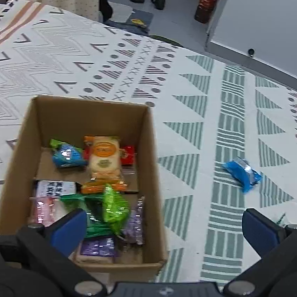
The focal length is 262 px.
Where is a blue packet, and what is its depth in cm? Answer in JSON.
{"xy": [242, 174], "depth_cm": 39.6}
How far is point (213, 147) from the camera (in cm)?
44.8
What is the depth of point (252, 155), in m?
0.451
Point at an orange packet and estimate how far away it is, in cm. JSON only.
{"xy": [105, 161], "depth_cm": 29.6}
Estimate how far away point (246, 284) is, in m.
0.061
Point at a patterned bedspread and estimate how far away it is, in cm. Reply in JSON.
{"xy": [238, 97], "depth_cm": 55.2}
